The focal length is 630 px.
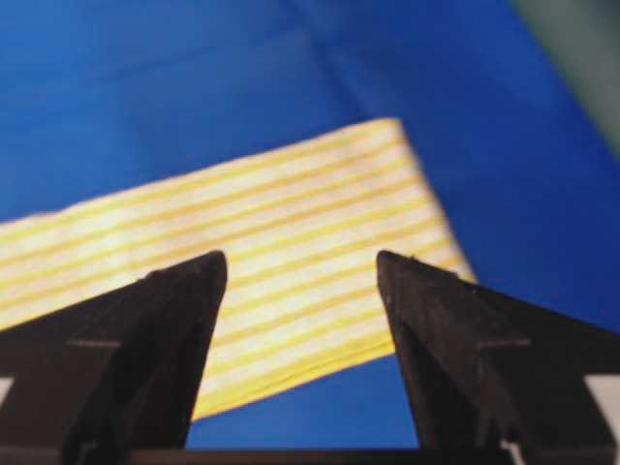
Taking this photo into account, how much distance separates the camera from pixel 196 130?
1.260ft

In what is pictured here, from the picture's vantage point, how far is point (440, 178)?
1.198 feet

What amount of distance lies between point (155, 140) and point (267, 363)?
0.510 ft

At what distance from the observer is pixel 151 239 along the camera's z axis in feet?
1.14

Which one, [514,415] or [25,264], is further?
[25,264]

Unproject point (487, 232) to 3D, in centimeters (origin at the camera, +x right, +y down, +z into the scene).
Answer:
(10.1, -0.5, 34.9)

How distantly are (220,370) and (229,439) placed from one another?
34 millimetres

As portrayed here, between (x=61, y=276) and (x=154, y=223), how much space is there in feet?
0.19

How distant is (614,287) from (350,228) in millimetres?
144

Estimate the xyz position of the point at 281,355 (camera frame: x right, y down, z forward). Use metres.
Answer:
(-0.012, 0.058, 0.320)

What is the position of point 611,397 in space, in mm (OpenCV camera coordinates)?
(38, 19, 78)

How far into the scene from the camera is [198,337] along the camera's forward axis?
0.431 ft

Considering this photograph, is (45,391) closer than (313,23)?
Yes

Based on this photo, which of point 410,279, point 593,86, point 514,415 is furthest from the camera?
point 593,86

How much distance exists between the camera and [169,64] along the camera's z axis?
40.8 centimetres

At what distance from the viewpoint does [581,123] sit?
38.0 cm

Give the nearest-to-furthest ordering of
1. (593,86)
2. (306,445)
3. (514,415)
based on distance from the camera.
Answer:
(514,415) < (306,445) < (593,86)

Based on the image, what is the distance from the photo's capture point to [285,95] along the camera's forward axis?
0.40 m

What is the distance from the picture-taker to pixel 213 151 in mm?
377

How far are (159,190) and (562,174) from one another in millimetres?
233

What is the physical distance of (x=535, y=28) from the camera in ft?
1.34

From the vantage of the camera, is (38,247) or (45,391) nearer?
(45,391)

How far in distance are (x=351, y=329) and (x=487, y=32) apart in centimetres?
22.6
